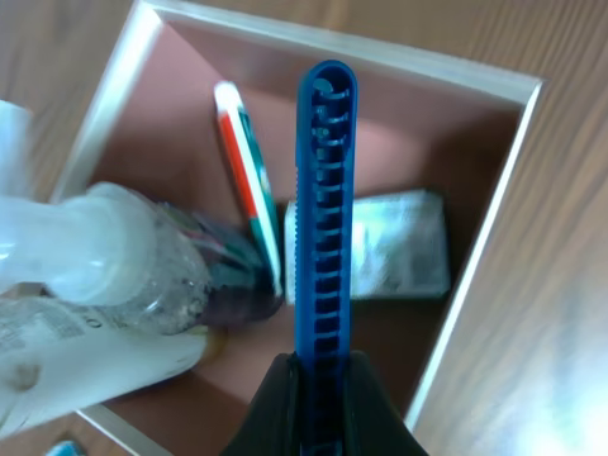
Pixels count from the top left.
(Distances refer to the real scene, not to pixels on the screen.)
The distance from point column 253, row 79 to point column 203, row 90 is 0.038 m.
Measured from the camera, the closer of point column 203, row 90 and point column 542, row 229 is point column 542, row 229.
The extra depth of point column 218, row 179 over point column 25, row 381 is 0.152 m.
Of point column 242, row 226 and point column 23, row 276, nearest the camera position is point column 23, row 276.
The z-distance from the camera to point column 253, row 79 is 0.251 m.
